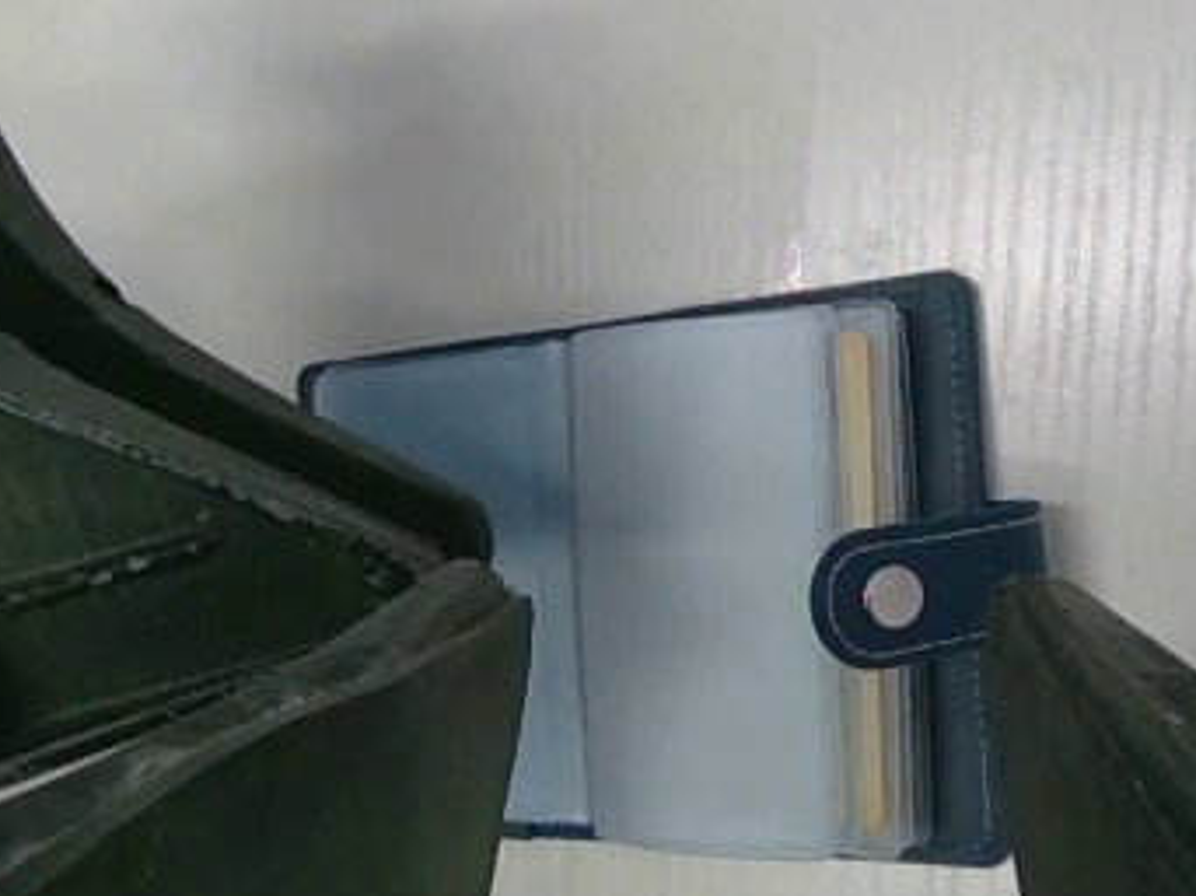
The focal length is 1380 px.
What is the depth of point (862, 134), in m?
0.251
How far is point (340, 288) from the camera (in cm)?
31.0
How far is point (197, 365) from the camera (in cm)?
22.9
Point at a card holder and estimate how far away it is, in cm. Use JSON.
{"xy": [725, 698], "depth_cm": 24.5}
